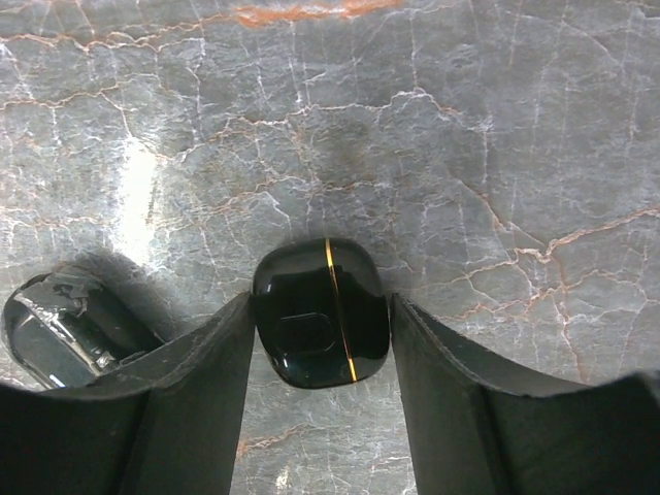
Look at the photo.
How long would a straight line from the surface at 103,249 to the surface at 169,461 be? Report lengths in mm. 101 mm.
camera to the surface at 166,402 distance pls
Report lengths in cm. 6.7 cm.
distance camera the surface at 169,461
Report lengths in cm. 6.9 cm.
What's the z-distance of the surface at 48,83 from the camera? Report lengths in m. 0.130 m.
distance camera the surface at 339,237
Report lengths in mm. 146 mm.
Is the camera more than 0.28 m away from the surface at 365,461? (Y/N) N.
